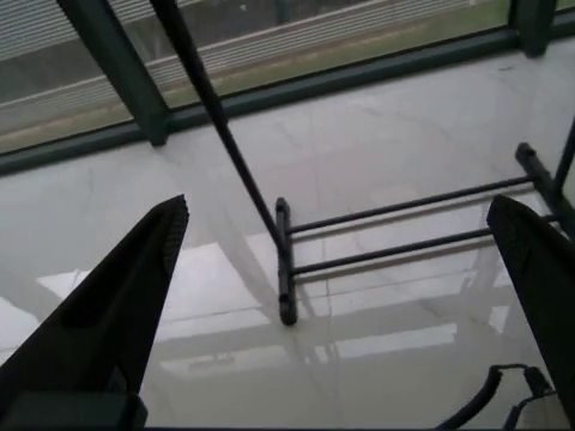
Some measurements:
Q: Quick check: how far is the point at (137, 52) from the point at (13, 279) (feet)?
A: 2.6
Q: Quick check: how far is the point at (156, 178) from the point at (228, 52) (feet)?
A: 1.6
Q: Quick check: how far is the point at (243, 74) from the point at (34, 214) (feet)?
A: 2.8
Q: distance camera the point at (137, 52)
Give it in feet.
A: 4.1
Q: Is the point at (13, 279) farther from the camera than the point at (121, 126)? True or false?
A: False
